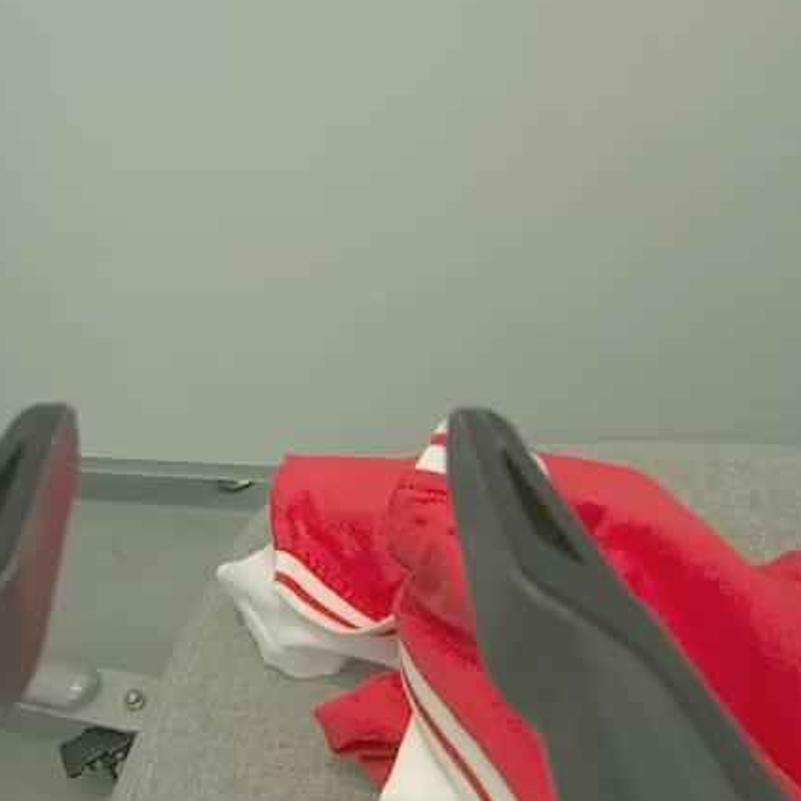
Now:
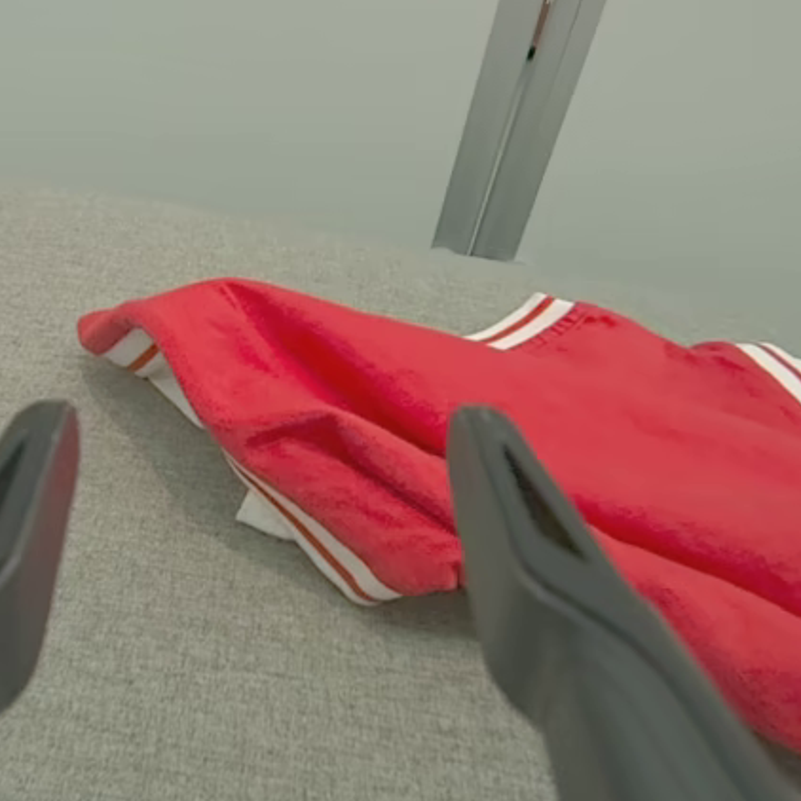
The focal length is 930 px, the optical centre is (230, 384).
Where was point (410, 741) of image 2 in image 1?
out of view
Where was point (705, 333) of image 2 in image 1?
out of view
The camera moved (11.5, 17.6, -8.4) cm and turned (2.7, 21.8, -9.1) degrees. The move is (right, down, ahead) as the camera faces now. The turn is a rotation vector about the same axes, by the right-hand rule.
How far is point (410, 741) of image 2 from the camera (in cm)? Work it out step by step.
Match in image 1: out of view, so can't triangulate
Depth ≈ 21.7 cm
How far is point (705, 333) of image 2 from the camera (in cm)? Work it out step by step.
Match in image 1: out of view, so can't triangulate
Depth ≈ 42.0 cm
